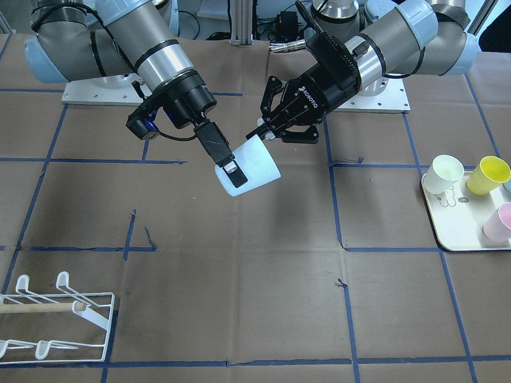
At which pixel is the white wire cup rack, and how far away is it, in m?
(67, 325), 0.752 m
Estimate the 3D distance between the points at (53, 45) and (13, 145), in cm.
50.7
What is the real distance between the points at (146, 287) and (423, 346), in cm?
59.6
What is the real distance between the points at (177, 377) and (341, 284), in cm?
38.7
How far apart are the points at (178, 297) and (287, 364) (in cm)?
26.7
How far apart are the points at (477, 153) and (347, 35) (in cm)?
48.5
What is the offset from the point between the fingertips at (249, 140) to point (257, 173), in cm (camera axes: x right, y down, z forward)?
1.4, 5.3, -3.0
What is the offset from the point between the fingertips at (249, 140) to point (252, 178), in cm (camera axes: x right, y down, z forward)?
0.6, 6.1, -2.8
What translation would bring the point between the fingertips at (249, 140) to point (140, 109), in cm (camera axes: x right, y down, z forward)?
-15.5, -3.7, -5.3
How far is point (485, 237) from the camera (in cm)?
89.2
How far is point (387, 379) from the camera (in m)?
0.736
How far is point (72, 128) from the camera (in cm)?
100.2
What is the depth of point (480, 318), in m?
0.803
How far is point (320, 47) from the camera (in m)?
0.504
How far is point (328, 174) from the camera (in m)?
0.971
